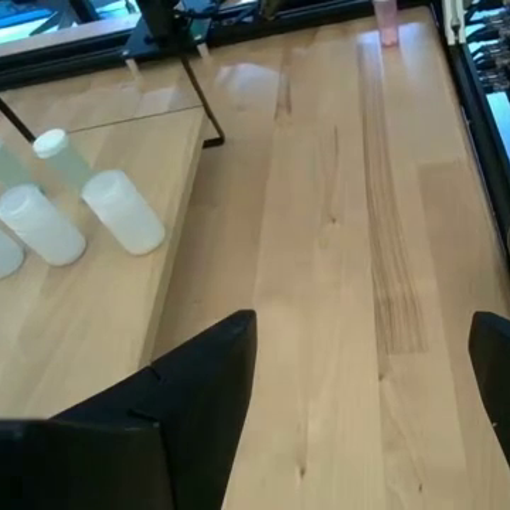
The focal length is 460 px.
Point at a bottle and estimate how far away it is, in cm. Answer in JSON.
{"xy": [114, 199], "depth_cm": 31.7}
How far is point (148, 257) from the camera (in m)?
0.35
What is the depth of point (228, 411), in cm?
8.7
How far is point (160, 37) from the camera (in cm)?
62.1
